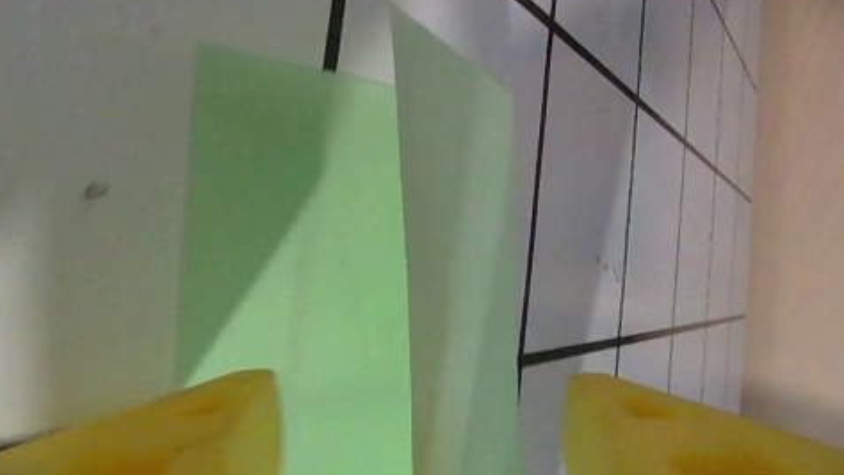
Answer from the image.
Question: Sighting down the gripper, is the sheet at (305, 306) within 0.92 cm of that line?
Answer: No.

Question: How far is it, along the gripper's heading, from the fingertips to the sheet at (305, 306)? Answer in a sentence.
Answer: The forward offset of the sheet at (305, 306) from the gripper's fingertips along the approach axis is 2.8 cm.

